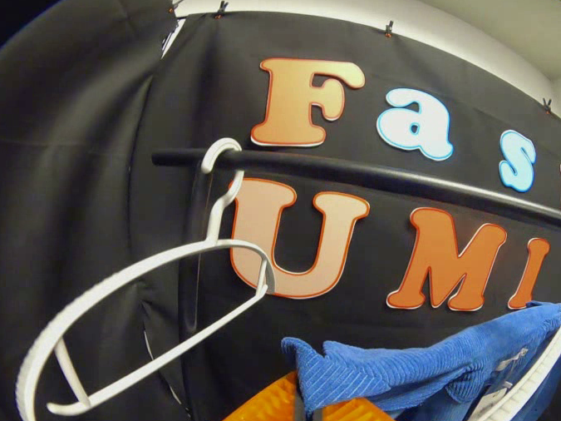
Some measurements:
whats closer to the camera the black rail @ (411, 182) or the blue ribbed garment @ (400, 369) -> the blue ribbed garment
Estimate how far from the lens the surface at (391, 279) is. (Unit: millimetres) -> around 587 millimetres
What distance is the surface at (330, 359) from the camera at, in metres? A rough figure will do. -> around 0.11 metres
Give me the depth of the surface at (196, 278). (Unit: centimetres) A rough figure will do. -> around 20 centimetres
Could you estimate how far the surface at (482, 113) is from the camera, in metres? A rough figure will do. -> around 0.59 metres
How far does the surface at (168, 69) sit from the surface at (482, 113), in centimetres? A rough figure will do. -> around 94 centimetres
